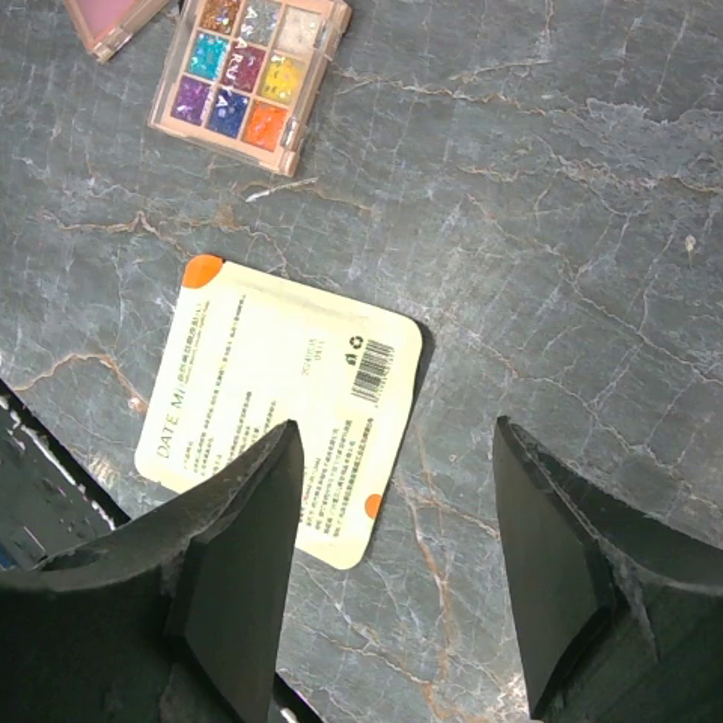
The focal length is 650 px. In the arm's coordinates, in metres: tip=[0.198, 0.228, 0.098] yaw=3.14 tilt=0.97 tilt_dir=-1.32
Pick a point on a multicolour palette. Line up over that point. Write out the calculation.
Multicolour palette: pixel (253, 45)
Spot straight below the gripper: (487, 419)
Gap right in the picture ≈ -0.093 m
Gap up in the picture ≈ 0.150 m
Picture right, in the arm's axes = (cos(yaw), sin(yaw)) = (cos(3.14), sin(3.14)) = (-1.000, 0.002)
Picture up, in the arm's axes = (-sin(yaw), cos(yaw)) = (-0.002, -1.000)
Move = gap right * picture right + gap up * picture up = -0.093 * (-1.000, 0.002) + 0.150 * (-0.002, -1.000) = (0.093, -0.150) m
Goal = tip + move = (0.198, 0.228) + (0.093, -0.150) = (0.291, 0.078) m
Length of the move = sqrt(0.093^2 + (-0.150)^2) = 0.176 m
Lined up before the move (within 0.02 m)? 0.176 >= 0.02, so no
